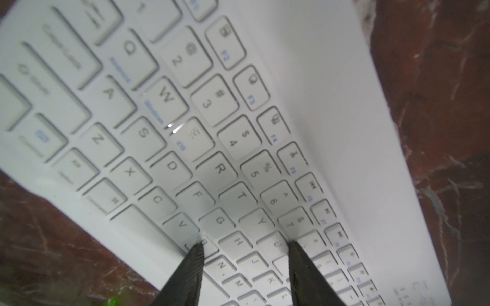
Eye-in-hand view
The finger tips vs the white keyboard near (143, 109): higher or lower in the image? lower
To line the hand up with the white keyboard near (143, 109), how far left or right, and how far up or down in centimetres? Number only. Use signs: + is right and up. [-4.0, +7.2]
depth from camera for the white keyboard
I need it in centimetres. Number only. 6.7
